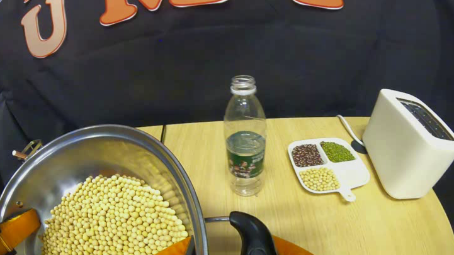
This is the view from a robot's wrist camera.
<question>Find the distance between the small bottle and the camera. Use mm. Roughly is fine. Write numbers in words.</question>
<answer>two hundred fifty-one millimetres</answer>
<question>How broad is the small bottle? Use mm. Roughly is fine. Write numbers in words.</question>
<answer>fifty-seven millimetres</answer>
